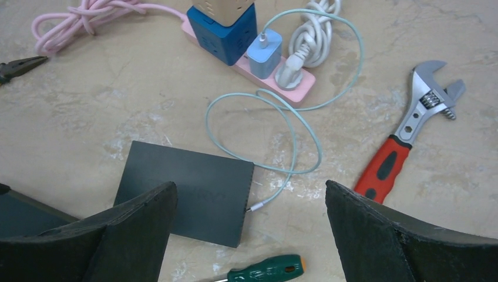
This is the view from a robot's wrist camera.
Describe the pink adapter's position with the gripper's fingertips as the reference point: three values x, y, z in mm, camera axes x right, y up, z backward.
(51, 86, -169)
